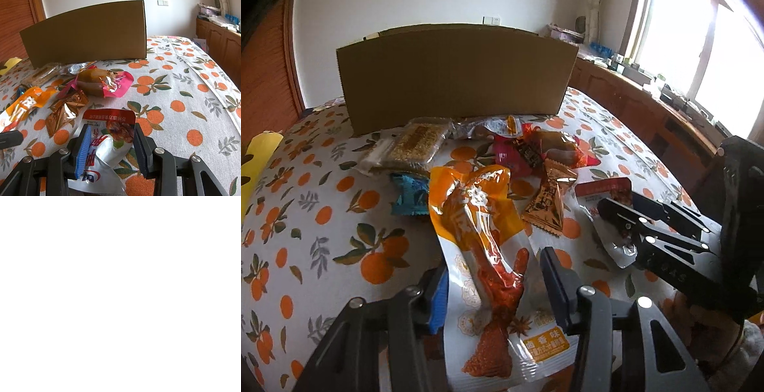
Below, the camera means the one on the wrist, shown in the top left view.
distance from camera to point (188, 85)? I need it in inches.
7.0 in
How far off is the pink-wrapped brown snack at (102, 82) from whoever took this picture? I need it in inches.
6.1 in
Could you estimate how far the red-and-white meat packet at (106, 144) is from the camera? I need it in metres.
0.109 m
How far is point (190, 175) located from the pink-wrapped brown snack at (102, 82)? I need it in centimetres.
13.5 cm
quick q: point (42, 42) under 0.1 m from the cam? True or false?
False
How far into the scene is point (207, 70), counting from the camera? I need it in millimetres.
208 mm
